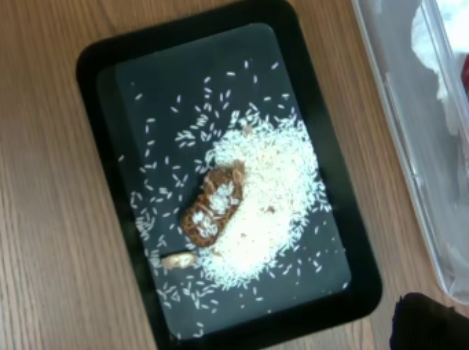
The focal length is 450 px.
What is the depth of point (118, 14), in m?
0.40
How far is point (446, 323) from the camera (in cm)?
7.8
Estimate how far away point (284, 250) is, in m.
0.39
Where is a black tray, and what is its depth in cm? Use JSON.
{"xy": [145, 67], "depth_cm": 39.6}
